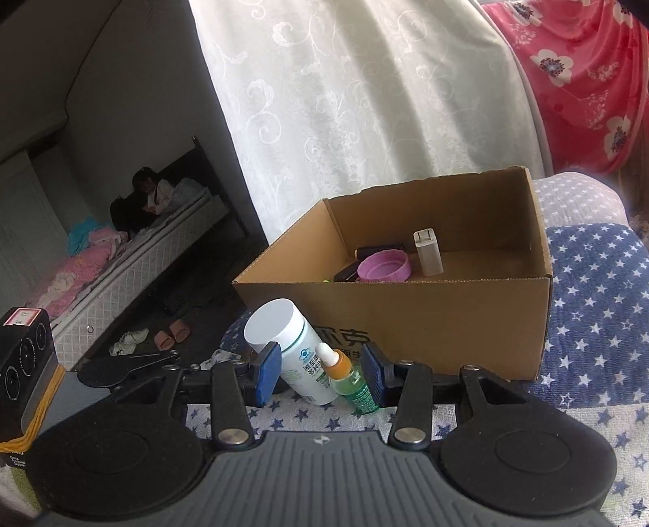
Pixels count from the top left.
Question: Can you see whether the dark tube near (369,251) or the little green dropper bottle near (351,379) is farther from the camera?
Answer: the dark tube

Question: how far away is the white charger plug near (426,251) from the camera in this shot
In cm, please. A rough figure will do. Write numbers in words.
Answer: thirty-six centimetres

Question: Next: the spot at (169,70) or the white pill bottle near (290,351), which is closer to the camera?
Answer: the white pill bottle near (290,351)

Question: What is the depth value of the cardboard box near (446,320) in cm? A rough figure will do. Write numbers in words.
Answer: twenty-one centimetres

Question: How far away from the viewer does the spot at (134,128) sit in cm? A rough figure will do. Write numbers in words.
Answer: two hundred twenty-five centimetres

